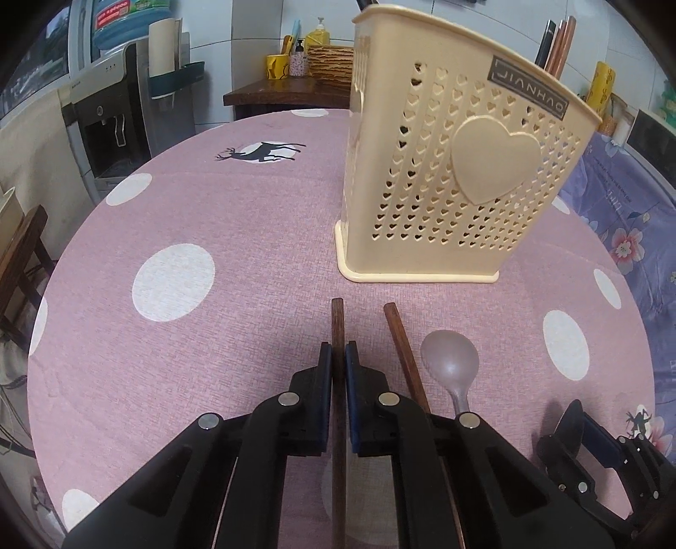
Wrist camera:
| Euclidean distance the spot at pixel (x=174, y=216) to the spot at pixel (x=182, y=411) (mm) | 173 |
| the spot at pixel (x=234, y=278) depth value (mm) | 163 |
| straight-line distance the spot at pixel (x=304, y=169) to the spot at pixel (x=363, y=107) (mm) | 182 |
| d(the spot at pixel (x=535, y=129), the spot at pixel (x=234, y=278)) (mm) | 198 |
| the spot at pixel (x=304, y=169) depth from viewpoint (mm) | 259 |
